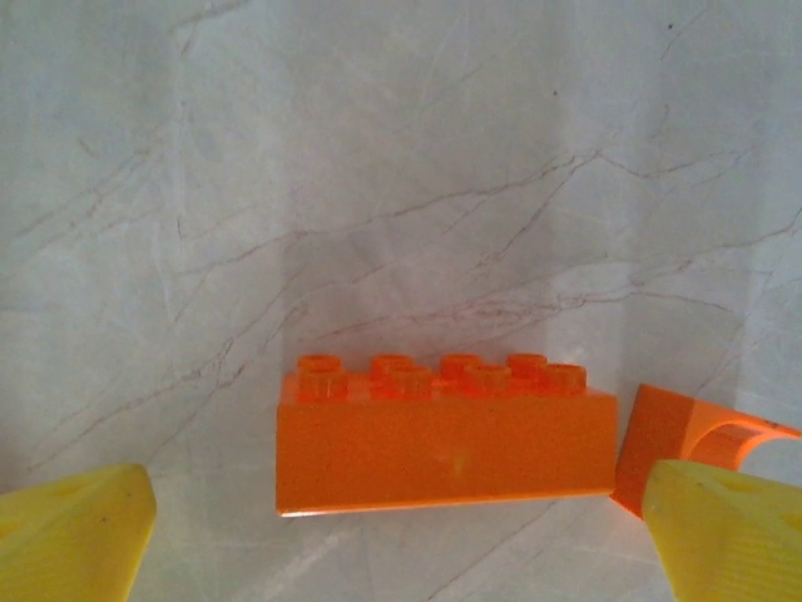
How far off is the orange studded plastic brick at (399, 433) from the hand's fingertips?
Roughly 14 mm.

